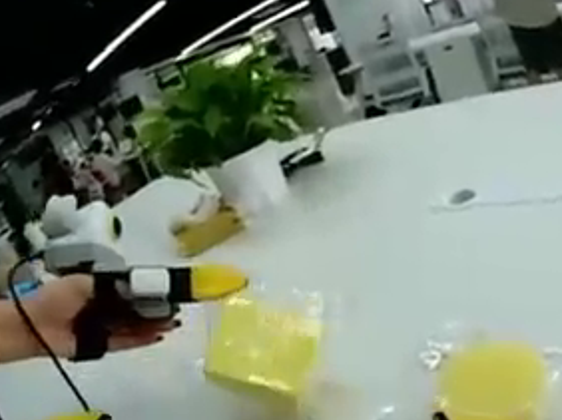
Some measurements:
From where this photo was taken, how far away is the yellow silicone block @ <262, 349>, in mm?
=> I'd estimate 342 mm.
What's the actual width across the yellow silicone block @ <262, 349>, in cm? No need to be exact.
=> Something like 9 cm.
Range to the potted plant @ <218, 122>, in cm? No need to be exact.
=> The potted plant @ <218, 122> sits about 72 cm away.
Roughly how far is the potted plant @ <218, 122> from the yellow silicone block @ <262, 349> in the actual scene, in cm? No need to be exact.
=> About 49 cm apart.
